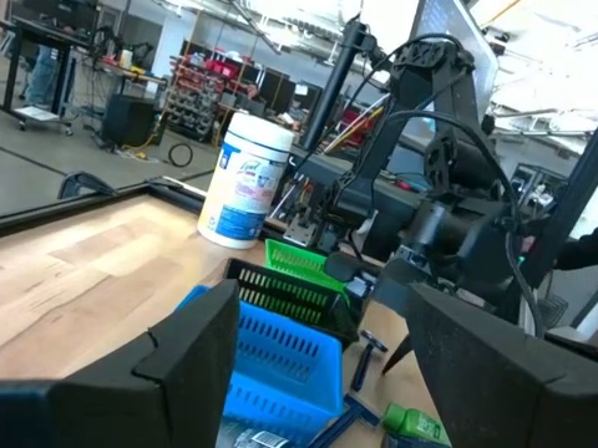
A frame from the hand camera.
What about the black basket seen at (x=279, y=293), within 80 cm of the jaw tips? True or false?
True.

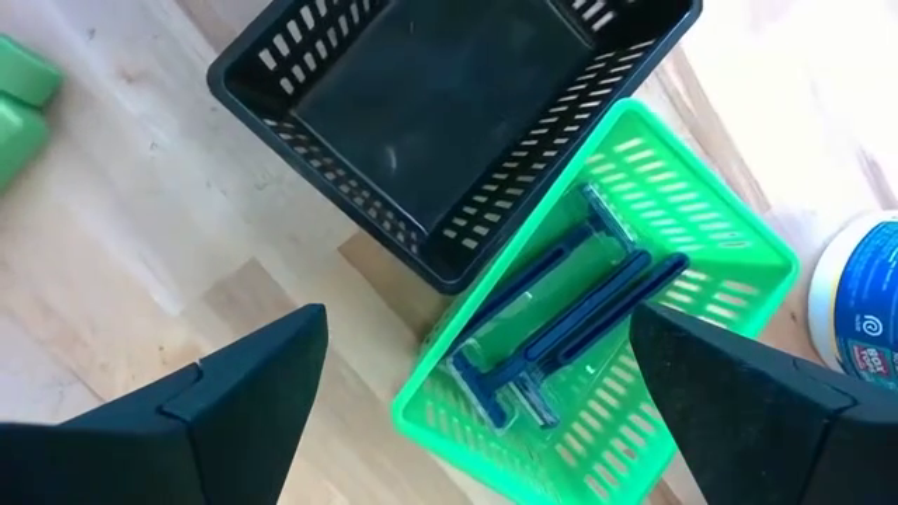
What about the green basket seen at (x=594, y=462), within 8.7 cm of the jaw tips? True or false?
False.

